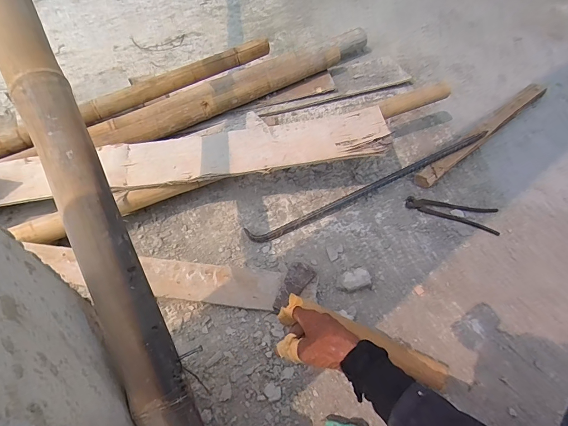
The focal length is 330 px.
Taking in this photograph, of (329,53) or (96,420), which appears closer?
(96,420)

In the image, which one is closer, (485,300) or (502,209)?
(485,300)

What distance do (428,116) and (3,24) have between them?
1028 mm

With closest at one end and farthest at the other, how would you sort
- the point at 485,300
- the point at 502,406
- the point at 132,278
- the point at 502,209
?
1. the point at 132,278
2. the point at 502,406
3. the point at 485,300
4. the point at 502,209

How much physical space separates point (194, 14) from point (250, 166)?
4.382 ft

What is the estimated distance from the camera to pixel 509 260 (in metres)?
0.741

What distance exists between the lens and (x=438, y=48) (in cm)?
132.1

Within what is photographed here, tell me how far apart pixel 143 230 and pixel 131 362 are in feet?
1.780

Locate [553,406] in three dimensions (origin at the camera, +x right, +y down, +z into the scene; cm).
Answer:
(46.0, 33.0, 56.8)

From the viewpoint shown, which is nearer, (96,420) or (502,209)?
(96,420)

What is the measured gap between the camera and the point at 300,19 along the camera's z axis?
5.177ft

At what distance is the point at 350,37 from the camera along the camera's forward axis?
1.247m

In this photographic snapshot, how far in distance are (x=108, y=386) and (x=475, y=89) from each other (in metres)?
1.217

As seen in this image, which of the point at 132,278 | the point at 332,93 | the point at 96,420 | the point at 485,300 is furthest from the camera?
the point at 332,93

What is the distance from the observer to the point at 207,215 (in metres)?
0.881

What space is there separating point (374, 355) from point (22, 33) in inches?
23.62

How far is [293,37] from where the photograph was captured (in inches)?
57.72

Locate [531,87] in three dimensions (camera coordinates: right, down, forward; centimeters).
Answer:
(73.4, -37.3, 99.0)

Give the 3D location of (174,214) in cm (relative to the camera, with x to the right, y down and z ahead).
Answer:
(-29.3, 0.5, 89.4)

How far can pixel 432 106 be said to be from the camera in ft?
3.463

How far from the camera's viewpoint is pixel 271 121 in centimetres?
106.8

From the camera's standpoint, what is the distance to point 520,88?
3.297 feet

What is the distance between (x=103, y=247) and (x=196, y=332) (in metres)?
0.359
